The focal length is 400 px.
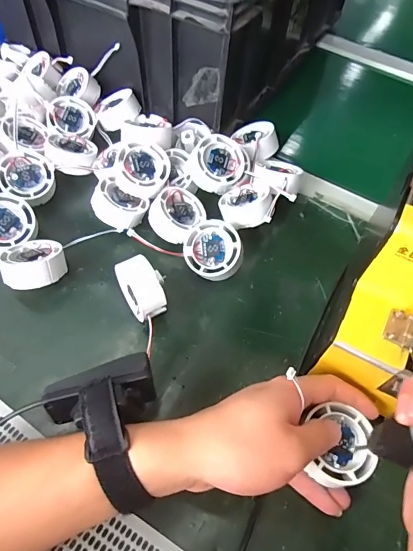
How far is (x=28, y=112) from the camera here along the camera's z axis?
1.486ft

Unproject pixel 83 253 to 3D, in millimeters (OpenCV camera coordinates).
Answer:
(-123, -22, 399)

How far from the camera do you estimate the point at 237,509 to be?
28.4 cm

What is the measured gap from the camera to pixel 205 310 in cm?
36.7

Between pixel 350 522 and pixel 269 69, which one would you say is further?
pixel 269 69

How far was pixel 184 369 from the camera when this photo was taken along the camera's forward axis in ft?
1.10

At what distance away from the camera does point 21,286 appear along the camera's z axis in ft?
1.13

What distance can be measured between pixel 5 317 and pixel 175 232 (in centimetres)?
17.5

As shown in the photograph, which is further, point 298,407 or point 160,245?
point 160,245

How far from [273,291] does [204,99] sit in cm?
23.3

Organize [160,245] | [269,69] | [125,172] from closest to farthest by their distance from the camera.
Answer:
[125,172]
[160,245]
[269,69]

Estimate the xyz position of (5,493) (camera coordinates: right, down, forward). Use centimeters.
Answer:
(-11.3, 12.3, 22.3)

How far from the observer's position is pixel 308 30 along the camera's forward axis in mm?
611

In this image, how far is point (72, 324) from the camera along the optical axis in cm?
35.7

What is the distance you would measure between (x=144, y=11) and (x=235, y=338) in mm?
347

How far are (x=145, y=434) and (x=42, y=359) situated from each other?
0.14m

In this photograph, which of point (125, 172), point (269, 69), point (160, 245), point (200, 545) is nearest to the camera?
point (200, 545)

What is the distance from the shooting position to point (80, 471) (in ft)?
0.74

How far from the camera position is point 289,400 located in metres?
0.25

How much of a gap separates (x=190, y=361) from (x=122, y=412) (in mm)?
104

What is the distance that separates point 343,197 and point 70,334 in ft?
1.11

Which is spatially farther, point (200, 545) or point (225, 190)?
point (225, 190)

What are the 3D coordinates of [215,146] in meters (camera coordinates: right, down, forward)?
(0.009, -0.134, 0.410)
